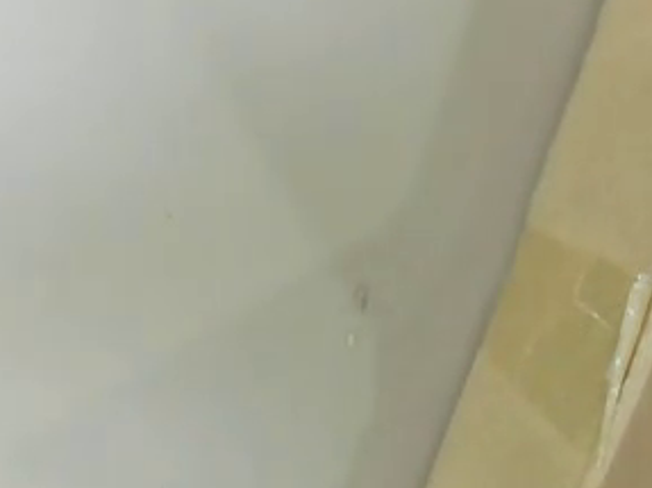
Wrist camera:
Query: What's the length of the vector from the surface at <460, 41> to the surface at <276, 112>? A rough figure will do. Use a full sentence.
Result: The vector from the surface at <460, 41> to the surface at <276, 112> has a length of 7 cm.
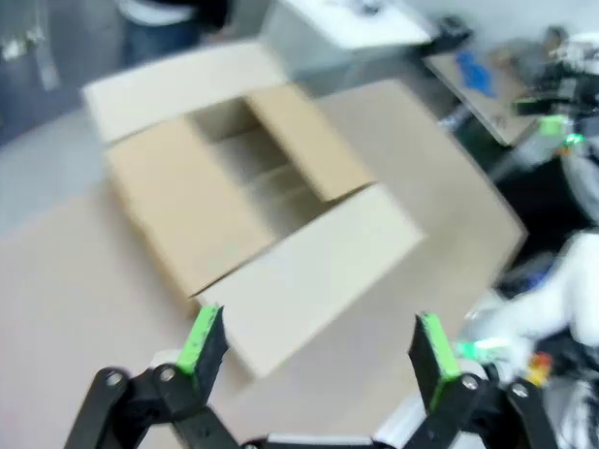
Query: What's the length of the vector from the surface at <67, 414> to the surface at <69, 168>? A rough figure will do. Use a full sentence.
Result: The vector from the surface at <67, 414> to the surface at <69, 168> has a length of 145 cm.
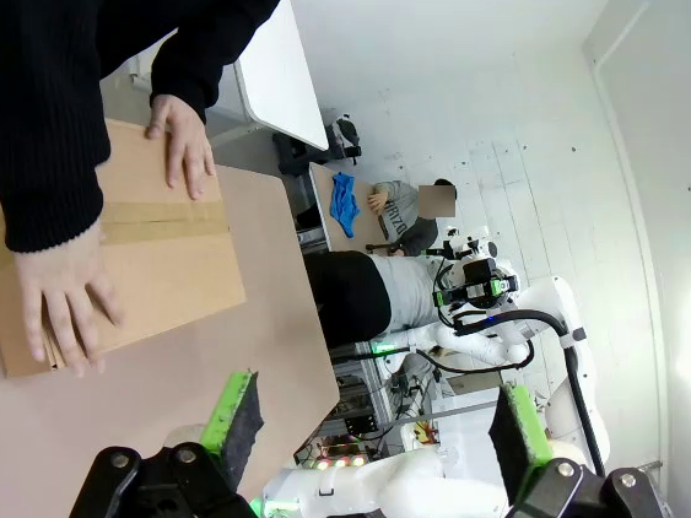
Query: What's the length of the vector from the surface at <482, 43> to the surface at <188, 410>? A rough figure will do. Use a full sentence.
Result: The vector from the surface at <482, 43> to the surface at <188, 410> has a length of 300 cm.
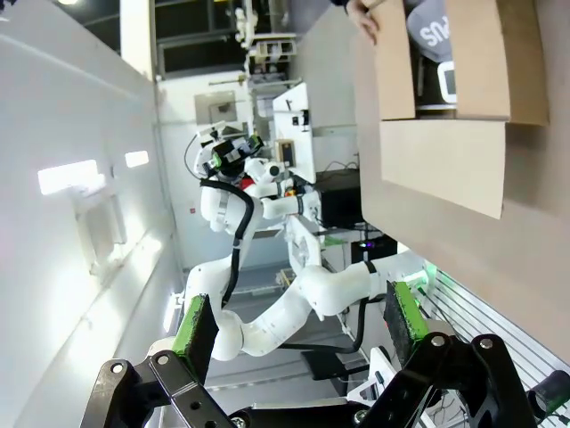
Query: What's the length of the vector from the surface at <290, 40> to the surface at <394, 273>? A rough figure will do. Use a full sentence.
Result: The vector from the surface at <290, 40> to the surface at <394, 273> has a length of 448 cm.
